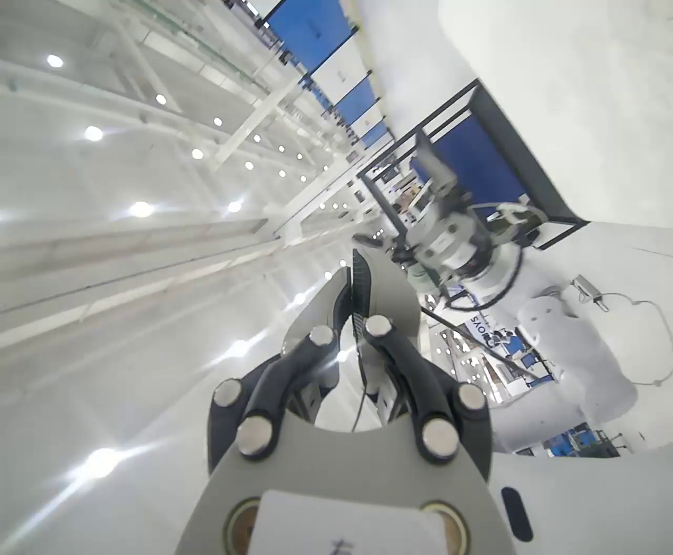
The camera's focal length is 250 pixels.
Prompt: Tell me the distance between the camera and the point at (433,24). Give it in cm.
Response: 205 centimetres

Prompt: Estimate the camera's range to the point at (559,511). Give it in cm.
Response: 27 centimetres

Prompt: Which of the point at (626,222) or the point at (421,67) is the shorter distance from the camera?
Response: The point at (626,222)

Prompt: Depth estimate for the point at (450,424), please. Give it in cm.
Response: 6 centimetres

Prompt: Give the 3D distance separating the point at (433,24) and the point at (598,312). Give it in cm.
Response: 320 centimetres

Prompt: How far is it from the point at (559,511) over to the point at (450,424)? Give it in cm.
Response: 41 centimetres

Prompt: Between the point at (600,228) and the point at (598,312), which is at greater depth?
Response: The point at (598,312)

